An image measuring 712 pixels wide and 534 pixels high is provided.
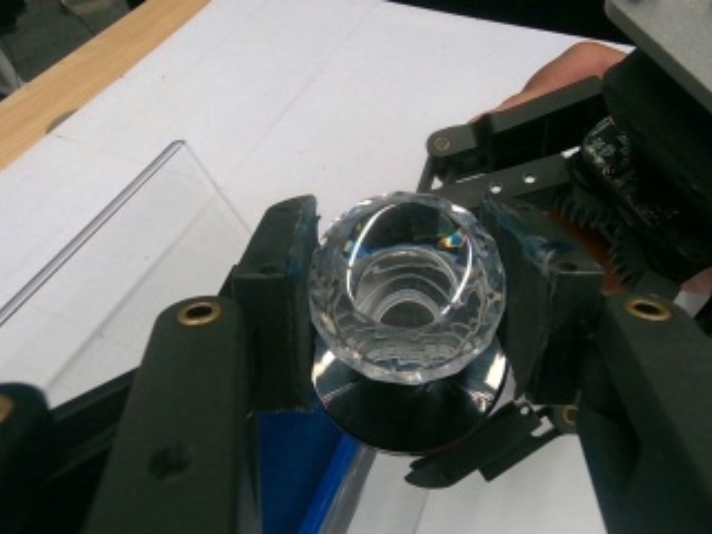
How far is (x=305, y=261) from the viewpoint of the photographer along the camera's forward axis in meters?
0.095

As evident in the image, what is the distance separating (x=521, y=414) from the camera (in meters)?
0.121

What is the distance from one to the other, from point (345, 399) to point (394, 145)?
0.269 meters

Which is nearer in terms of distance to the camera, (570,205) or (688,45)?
(688,45)

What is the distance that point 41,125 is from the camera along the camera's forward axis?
39.7 centimetres

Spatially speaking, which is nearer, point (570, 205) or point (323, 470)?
point (570, 205)

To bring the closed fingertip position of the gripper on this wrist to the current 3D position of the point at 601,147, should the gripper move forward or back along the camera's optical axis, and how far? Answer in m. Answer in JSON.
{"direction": "forward", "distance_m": 0.025}

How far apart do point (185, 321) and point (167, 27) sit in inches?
19.28

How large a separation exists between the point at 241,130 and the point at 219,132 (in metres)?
0.016

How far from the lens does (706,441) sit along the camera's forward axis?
51mm

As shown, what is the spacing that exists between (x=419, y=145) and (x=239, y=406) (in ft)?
1.017

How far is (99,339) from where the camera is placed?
10.35 inches

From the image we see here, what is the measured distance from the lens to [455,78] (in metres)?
0.391

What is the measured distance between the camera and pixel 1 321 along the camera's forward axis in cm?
16.5

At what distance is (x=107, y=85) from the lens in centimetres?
42.5

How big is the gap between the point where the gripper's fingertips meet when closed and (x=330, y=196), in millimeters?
216

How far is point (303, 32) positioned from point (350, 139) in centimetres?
15.3

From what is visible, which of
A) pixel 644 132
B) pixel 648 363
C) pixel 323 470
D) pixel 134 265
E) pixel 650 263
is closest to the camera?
pixel 648 363

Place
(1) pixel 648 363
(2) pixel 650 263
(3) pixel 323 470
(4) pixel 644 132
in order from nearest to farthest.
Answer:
1. (1) pixel 648 363
2. (4) pixel 644 132
3. (2) pixel 650 263
4. (3) pixel 323 470

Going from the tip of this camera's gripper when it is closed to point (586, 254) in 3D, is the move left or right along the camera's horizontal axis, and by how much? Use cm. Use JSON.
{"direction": "right", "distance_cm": 3.1}

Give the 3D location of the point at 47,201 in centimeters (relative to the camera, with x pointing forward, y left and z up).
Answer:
(32.3, 20.2, 4.3)

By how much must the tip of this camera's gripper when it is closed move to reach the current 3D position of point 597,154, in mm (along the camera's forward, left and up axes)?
(25, -59, 27)

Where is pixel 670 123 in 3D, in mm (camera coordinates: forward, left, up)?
(97, -65, 30)

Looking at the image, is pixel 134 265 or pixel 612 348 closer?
pixel 612 348

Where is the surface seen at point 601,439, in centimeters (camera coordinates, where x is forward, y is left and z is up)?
(7.3, -3.8, -2.7)

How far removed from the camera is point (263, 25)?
0.446 meters

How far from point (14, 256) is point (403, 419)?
292 mm
